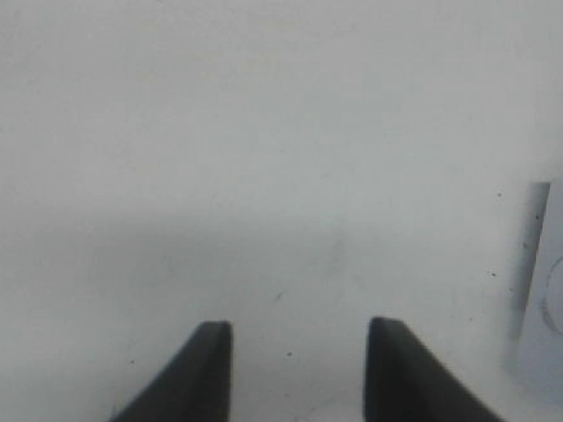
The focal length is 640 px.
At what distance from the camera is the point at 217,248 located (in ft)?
0.878

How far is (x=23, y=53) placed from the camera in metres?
0.234

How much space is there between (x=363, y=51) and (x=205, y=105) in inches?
2.75

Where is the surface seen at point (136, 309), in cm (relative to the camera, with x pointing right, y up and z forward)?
(-5.9, -4.0, 26.4)

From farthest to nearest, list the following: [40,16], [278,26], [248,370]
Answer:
1. [248,370]
2. [278,26]
3. [40,16]

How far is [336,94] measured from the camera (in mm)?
267

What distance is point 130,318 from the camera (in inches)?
10.41

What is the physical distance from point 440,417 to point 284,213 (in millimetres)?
190

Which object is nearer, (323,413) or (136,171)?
(136,171)

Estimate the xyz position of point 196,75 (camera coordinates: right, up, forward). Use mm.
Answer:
(-33, 53, 251)

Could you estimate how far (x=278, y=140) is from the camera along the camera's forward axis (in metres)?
0.265

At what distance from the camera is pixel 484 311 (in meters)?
0.308

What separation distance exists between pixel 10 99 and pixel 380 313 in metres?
0.177

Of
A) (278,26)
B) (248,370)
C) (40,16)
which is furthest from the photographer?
(248,370)

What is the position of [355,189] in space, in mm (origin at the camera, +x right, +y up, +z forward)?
(32, 10, 278)

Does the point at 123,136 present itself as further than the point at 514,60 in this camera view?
No

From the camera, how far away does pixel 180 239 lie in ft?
0.862

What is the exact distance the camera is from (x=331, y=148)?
0.271 meters

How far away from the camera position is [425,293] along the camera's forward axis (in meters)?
0.298

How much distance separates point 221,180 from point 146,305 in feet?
0.196

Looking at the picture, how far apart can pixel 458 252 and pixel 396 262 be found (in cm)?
3.1

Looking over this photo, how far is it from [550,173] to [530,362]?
8.8cm

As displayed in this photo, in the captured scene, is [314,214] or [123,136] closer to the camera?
[123,136]
